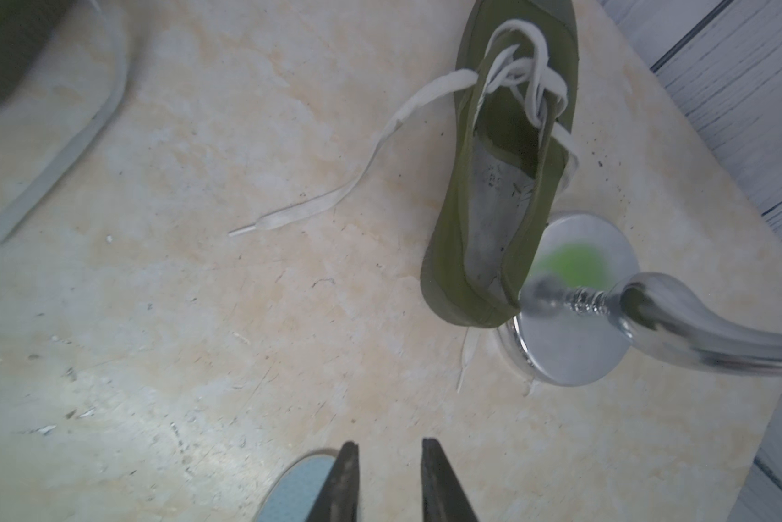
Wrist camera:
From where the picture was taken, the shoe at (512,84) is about 18.6 centimeters away.
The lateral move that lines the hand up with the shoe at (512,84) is 7.0 centimeters right.
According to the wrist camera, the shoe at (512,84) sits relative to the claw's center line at 9.7 centimeters up.
